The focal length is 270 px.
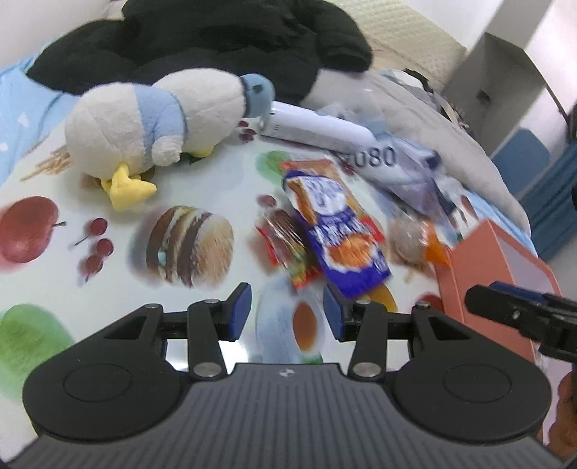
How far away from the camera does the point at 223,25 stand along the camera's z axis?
1.262 ft

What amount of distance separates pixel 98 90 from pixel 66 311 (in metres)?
0.20

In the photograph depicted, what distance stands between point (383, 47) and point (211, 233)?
1.82 metres

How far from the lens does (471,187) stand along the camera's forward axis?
26.52 inches

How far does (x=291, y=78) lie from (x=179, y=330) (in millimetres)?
519

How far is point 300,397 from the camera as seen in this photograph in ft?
0.17

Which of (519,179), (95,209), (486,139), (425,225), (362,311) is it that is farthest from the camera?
(486,139)

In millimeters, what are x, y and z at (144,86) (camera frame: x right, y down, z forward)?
(-143, -139, 213)

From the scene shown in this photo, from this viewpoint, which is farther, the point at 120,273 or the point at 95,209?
the point at 95,209

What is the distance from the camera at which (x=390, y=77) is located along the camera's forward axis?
1034 mm

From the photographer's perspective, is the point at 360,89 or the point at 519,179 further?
the point at 519,179

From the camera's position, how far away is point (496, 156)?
1.48 meters

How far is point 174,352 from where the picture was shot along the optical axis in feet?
0.60

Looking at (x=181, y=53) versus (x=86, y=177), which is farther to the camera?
(x=181, y=53)

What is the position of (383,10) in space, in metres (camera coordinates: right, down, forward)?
(0.612, -1.400, 1.245)

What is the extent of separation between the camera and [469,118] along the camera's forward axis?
1.71m

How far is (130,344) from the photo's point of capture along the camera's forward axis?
0.06m

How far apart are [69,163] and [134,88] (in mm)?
139

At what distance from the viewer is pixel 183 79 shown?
252mm

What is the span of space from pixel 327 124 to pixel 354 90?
18.3 cm

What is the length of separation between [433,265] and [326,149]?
0.895 ft

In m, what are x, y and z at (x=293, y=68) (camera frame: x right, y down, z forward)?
(0.009, -0.324, 0.487)

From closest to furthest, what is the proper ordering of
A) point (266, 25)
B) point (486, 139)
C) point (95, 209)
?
point (95, 209) < point (266, 25) < point (486, 139)
